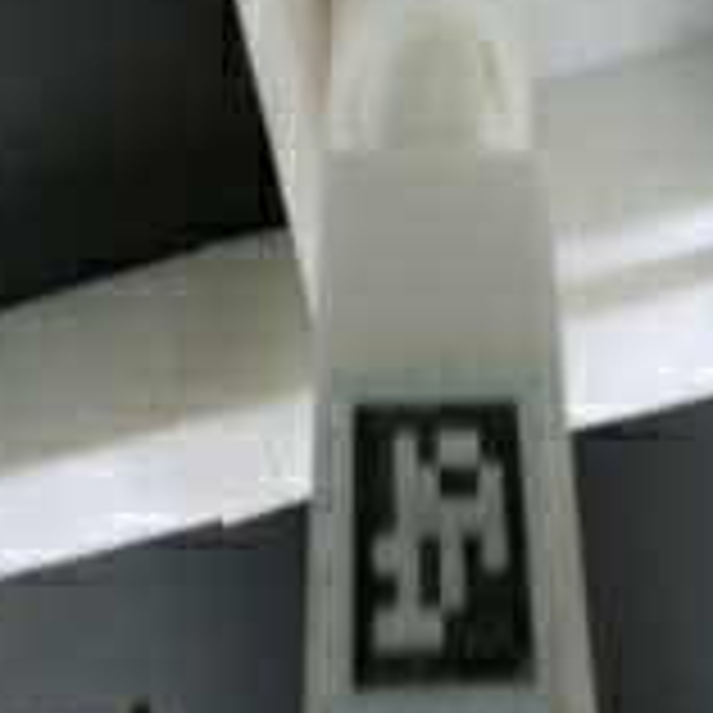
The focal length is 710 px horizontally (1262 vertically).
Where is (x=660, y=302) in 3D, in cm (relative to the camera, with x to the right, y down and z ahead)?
(5.8, -0.6, 13.4)

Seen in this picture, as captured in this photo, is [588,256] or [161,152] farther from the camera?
[161,152]

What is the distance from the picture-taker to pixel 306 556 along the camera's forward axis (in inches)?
9.15

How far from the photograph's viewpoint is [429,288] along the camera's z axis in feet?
0.301

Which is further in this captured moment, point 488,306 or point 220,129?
point 220,129

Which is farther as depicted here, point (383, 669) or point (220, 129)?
point (220, 129)

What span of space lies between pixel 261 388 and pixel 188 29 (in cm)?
4.2

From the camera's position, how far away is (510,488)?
83mm

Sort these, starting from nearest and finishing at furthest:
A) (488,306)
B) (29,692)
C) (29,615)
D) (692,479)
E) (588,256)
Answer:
1. (488,306)
2. (588,256)
3. (692,479)
4. (29,615)
5. (29,692)

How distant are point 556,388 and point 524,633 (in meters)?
0.020

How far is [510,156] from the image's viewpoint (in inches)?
3.65

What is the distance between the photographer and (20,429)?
16.5 centimetres

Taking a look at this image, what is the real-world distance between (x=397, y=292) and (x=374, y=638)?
27mm

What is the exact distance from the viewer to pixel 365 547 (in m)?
0.082

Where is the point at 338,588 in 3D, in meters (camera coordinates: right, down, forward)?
(-0.002, 0.014, 0.078)

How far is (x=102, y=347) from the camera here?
16.7 centimetres

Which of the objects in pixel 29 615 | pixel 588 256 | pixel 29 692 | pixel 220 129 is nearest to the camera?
pixel 588 256

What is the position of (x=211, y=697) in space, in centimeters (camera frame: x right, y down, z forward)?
(-5.5, 7.3, 27.5)

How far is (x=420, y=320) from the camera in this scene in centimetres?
9.1

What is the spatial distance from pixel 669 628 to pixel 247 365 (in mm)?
174

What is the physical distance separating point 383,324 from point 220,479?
79 mm

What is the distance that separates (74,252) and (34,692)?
141 mm

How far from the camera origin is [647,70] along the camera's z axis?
141 millimetres
